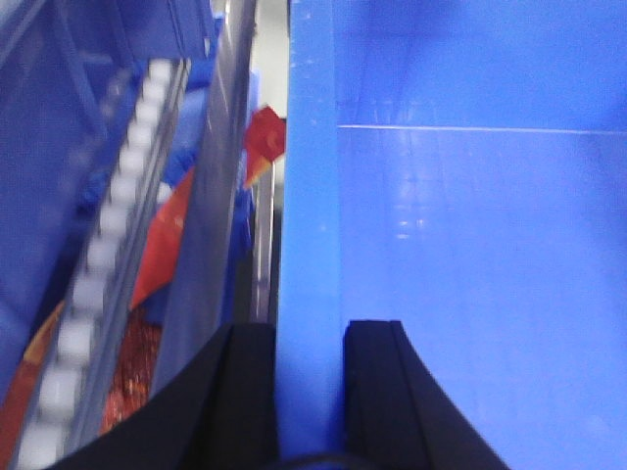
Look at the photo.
What is the distance between the camera and point (x=71, y=402)?
32.7 centimeters
How far is the steel rail at pixel (x=212, y=195) from where the picture was taken?
37.9 centimeters
Which is nearer to us in this shot, the blue bin at pixel (x=469, y=246) or the roller strip at pixel (x=108, y=246)?
the blue bin
Can you measure the blue bin at pixel (x=469, y=246) to point (x=432, y=123)?
9.3 centimeters
How far from the camera would you say point (x=399, y=207) is?
31.2 centimeters
